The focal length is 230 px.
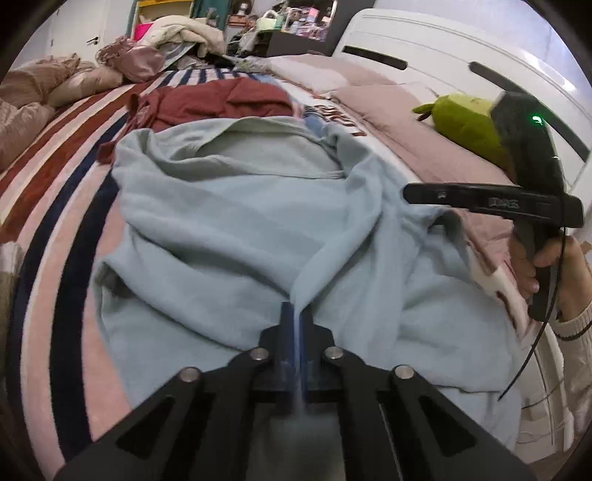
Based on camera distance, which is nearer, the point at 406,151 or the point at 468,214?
the point at 468,214

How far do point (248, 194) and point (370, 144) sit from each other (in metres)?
0.332

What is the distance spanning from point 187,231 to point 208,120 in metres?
0.169

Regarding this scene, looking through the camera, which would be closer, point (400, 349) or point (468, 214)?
point (400, 349)

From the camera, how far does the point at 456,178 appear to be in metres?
0.296

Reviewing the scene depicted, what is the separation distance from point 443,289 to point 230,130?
0.281 metres

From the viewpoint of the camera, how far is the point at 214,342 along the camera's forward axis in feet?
0.377

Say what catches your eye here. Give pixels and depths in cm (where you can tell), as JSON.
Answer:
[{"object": "striped bedcover", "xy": [56, 178]}, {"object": "green plush toy", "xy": [466, 126], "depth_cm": 33.3}, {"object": "white headboard", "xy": [444, 48]}, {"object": "dark red garment", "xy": [222, 104], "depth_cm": 24.1}, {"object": "light blue sweatshirt", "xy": [237, 222], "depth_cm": 17.0}]

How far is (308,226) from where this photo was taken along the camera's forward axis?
0.196 m

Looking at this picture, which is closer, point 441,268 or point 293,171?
point 441,268

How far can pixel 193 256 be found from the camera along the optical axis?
13.6 cm

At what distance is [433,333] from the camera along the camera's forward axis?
153 mm

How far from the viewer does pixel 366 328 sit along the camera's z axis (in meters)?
0.130

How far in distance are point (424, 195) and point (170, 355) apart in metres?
0.224

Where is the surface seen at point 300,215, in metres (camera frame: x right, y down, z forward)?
(0.006, -0.031, 0.201)

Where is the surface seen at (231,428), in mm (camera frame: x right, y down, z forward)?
(-17, 49, 46)

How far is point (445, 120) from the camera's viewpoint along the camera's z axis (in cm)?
37.7

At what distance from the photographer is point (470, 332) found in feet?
0.520
